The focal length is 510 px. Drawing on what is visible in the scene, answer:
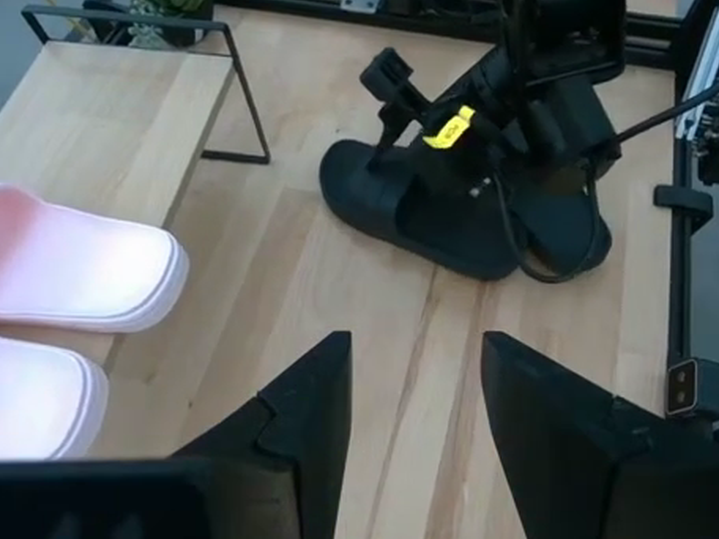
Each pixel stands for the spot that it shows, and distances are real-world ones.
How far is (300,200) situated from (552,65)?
31.4cm

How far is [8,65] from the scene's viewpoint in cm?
205.6

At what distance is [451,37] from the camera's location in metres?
0.685

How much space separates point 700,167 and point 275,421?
87.0cm

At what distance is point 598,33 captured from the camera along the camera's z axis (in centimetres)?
33.7

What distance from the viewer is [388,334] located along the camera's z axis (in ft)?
1.643

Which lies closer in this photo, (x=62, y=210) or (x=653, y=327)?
(x=62, y=210)

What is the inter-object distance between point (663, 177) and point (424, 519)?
0.447 metres

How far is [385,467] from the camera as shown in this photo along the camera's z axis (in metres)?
0.446

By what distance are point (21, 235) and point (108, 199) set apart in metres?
0.072

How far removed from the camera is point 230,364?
49.9 centimetres

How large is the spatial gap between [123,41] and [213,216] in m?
0.313

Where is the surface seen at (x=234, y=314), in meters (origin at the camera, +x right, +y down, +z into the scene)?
(-0.127, 0.046, 0.523)

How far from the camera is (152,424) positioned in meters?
0.478

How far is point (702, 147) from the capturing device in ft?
2.350

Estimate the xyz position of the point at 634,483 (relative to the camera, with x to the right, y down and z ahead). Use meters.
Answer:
(0.030, 0.024, 0.055)

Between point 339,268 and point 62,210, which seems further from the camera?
point 339,268

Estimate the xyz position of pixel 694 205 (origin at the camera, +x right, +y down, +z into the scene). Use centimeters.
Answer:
(36.1, -6.9, 53.4)

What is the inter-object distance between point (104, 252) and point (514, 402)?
33.5 centimetres

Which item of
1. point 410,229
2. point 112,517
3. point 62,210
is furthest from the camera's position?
point 410,229

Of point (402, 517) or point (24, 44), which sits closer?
point (402, 517)

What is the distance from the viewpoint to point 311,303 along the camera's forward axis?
0.522m

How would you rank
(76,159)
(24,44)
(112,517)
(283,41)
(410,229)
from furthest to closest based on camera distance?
(24,44), (283,41), (410,229), (76,159), (112,517)
